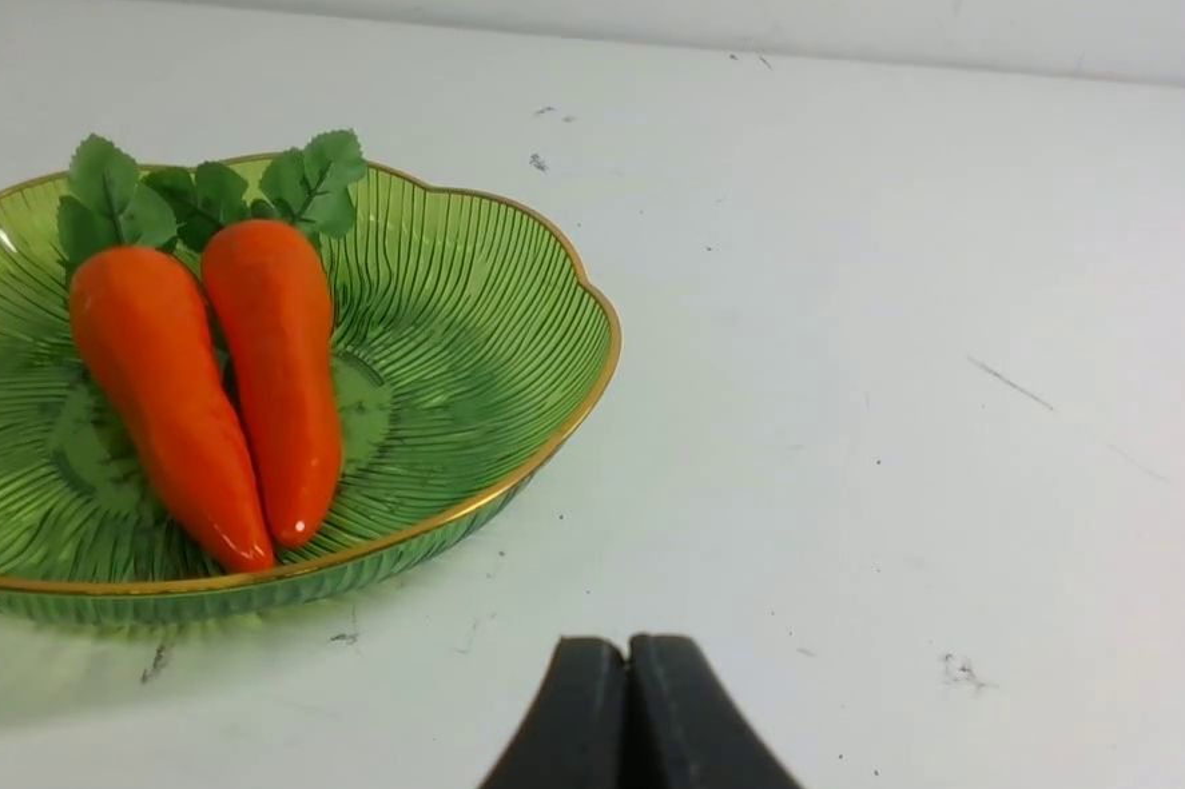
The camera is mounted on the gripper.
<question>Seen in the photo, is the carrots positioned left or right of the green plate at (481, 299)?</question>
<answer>left</answer>
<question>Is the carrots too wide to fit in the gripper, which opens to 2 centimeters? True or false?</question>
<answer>true</answer>
